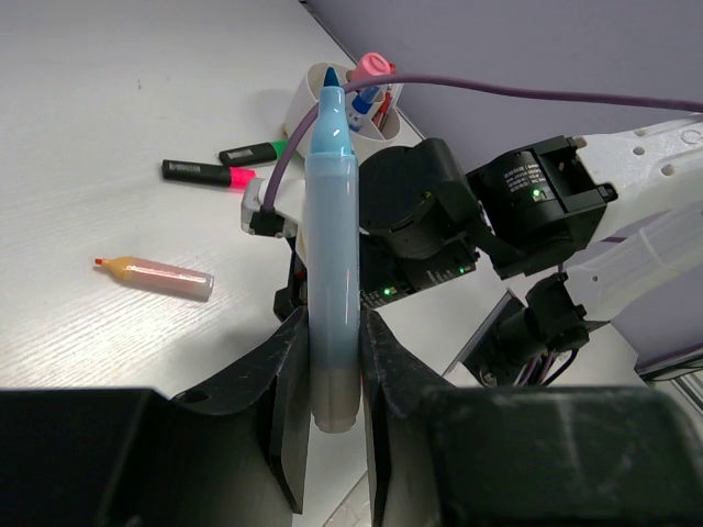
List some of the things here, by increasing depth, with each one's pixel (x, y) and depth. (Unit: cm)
- orange marker: [198, 284], 41.0 cm
- pink marker: [174, 170], 46.3 cm
- blue marker: [361, 104], 51.6 cm
- pink marker: [370, 64], 52.9 cm
- red pen: [379, 118], 59.7 cm

